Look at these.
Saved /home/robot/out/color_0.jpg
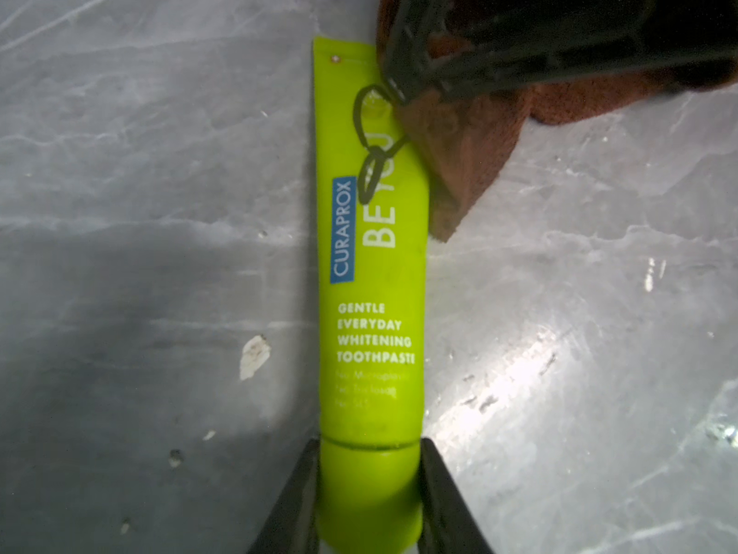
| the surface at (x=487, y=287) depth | 0.11 m |
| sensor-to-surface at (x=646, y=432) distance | 0.11 m |
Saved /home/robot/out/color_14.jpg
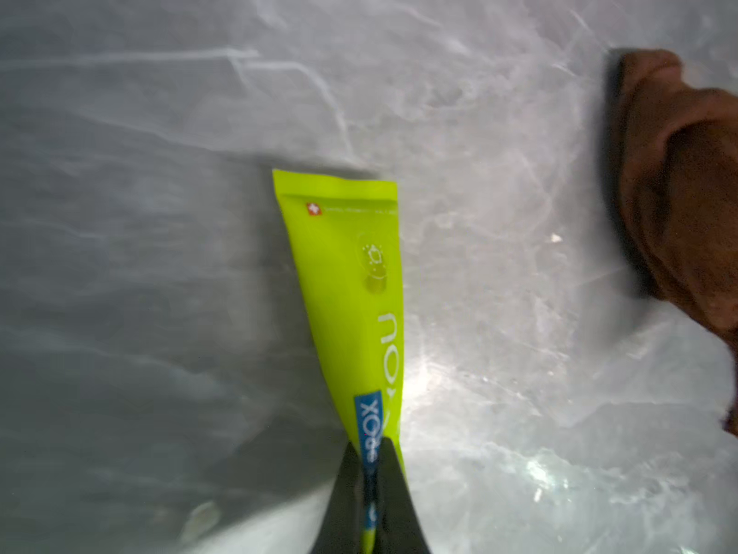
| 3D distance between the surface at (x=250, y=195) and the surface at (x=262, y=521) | 0.10 m |
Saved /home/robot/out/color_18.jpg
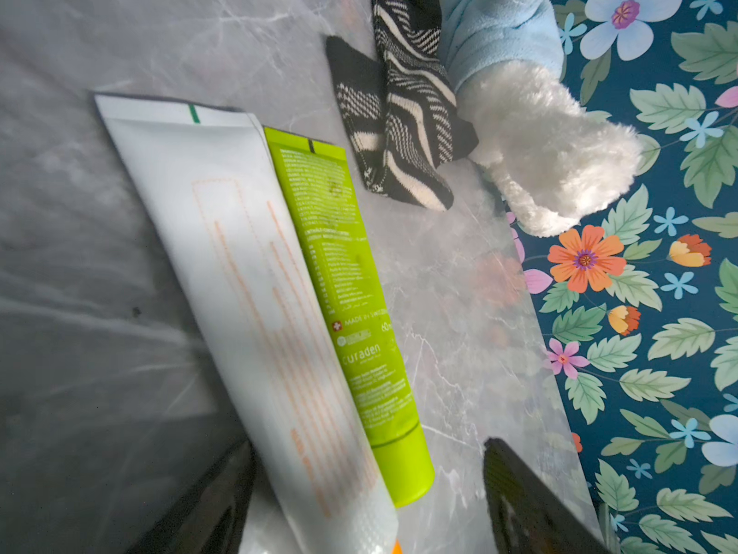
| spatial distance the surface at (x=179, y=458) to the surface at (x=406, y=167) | 0.17 m |
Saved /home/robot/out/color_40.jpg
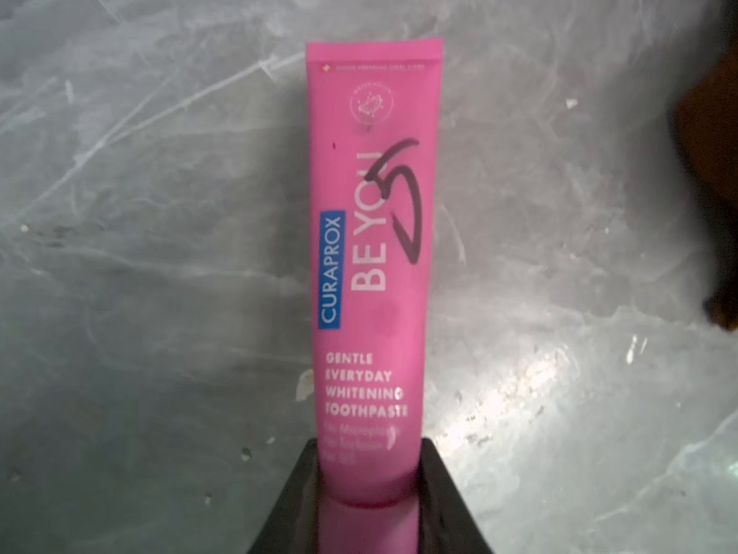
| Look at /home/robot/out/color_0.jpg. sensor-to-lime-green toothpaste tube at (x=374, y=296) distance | 0.09 m |
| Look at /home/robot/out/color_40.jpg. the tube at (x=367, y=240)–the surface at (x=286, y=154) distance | 0.08 m |
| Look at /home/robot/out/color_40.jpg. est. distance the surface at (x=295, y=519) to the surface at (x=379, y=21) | 0.19 m |
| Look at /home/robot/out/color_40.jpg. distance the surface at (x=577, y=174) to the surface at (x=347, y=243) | 0.13 m |
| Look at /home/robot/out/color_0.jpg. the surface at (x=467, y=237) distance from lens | 0.11 m |
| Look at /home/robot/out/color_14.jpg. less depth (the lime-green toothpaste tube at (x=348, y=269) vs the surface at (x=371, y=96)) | the lime-green toothpaste tube at (x=348, y=269) |
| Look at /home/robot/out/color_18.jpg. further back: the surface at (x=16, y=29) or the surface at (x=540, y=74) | the surface at (x=540, y=74) |
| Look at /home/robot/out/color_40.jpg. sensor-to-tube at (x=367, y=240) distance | 0.08 m |
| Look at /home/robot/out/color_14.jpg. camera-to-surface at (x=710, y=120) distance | 0.13 m |
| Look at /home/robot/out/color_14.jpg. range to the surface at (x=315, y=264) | 0.09 m |
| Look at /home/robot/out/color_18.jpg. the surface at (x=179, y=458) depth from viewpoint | 0.09 m |
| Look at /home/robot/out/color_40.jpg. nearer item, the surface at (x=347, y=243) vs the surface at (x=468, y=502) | the surface at (x=347, y=243) |
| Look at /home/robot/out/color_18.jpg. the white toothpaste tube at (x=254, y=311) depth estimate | 0.09 m |
